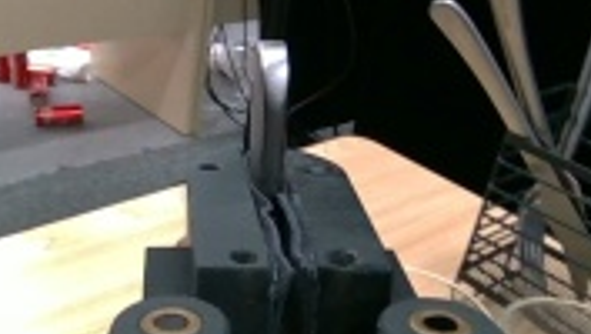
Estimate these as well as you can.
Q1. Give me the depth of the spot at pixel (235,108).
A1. 7.5 ft

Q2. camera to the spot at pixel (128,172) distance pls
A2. 6.3 ft

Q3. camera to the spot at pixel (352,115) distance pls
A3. 5.8 ft

